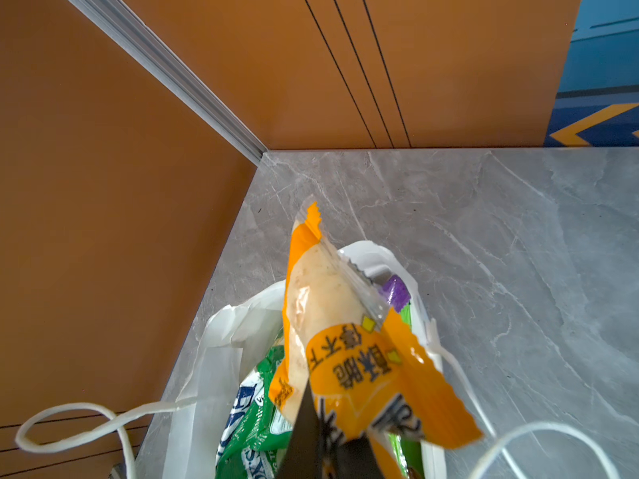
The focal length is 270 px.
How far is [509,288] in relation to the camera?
0.342 metres

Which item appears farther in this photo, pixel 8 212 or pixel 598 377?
pixel 8 212

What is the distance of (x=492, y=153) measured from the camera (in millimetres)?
411

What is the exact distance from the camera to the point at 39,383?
18.52 inches

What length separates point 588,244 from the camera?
0.316m

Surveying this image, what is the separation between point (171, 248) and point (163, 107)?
272 millimetres

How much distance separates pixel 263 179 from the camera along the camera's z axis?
0.670 m

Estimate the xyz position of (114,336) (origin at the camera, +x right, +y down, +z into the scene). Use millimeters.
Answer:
(-400, 177, 545)

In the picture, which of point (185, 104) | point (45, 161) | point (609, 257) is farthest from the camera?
point (185, 104)

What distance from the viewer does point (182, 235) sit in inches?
24.32

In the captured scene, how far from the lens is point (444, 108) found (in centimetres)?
40.3

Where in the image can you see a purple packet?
[394, 290]

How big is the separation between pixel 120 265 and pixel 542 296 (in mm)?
689

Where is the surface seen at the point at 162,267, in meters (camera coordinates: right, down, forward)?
(-0.337, 0.055, 0.594)

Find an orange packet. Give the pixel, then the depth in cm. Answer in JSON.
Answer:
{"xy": [328, 315], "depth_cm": 8.4}

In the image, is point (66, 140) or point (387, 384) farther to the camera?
point (66, 140)

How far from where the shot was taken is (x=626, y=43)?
25.3 cm

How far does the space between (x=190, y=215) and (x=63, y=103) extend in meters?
0.267

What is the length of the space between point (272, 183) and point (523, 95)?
493 millimetres
